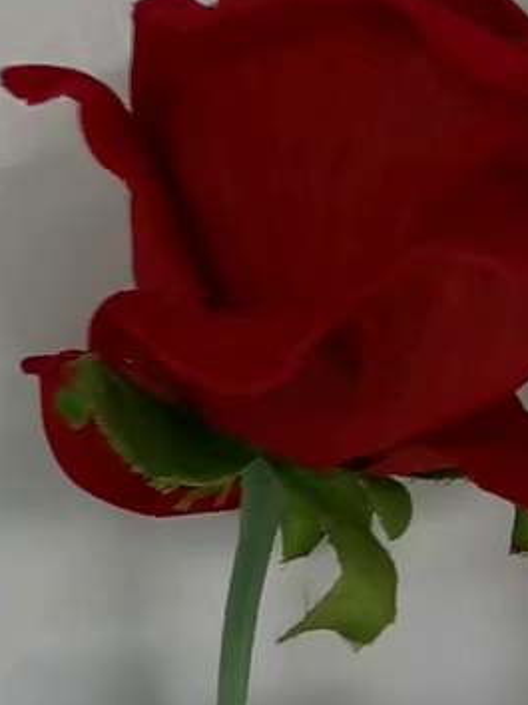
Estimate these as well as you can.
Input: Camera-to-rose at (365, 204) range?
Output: Measured from the camera, the rose at (365, 204) is 7.1 cm away.
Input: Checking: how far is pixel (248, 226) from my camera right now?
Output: The z-distance from the camera to pixel (248, 226) is 7.6 cm.
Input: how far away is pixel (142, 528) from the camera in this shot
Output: From where the picture was taken, pixel (142, 528) is about 13.9 cm away.
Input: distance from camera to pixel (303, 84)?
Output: The camera's distance to pixel (303, 84) comes out to 6.9 cm.
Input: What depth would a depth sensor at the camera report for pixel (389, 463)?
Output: The depth at pixel (389, 463) is 9.5 cm.
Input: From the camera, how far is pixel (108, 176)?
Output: From where the picture was taken, pixel (108, 176) is about 12.7 cm away.
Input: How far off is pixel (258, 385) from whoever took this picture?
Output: From the look of it, pixel (258, 385) is 6.6 cm from the camera.
